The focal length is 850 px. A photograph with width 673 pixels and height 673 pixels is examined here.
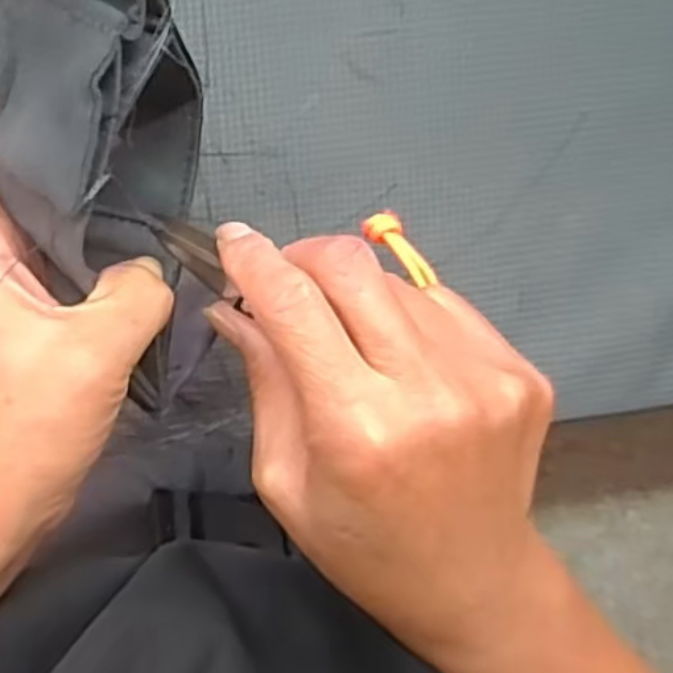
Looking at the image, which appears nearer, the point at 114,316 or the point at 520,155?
the point at 114,316

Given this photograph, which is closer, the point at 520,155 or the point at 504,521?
the point at 504,521

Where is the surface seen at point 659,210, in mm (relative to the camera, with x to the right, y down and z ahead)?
(135, -56, 387)

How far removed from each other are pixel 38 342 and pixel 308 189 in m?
0.163

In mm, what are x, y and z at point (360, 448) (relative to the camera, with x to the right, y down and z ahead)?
(4, 25, 209)

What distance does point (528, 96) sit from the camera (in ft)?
1.192

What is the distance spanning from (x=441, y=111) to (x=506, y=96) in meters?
0.028

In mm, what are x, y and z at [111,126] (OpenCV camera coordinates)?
(-54, -50, 193)

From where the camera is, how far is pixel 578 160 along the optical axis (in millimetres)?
374

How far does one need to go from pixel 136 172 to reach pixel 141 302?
44 mm

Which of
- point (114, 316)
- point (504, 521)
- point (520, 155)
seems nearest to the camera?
point (114, 316)

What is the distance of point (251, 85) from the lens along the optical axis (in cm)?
33.1

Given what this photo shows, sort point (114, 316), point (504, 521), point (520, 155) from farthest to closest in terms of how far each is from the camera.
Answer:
point (520, 155)
point (504, 521)
point (114, 316)

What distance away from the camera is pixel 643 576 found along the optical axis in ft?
4.724

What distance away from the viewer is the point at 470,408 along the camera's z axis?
21.8 cm

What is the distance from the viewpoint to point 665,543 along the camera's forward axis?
1420mm

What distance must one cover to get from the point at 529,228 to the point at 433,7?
10.2cm

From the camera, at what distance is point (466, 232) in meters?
0.371

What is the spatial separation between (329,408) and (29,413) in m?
0.075

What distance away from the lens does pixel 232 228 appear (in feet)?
0.796

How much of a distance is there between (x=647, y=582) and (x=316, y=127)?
4.169 feet

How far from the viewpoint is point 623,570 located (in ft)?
4.722
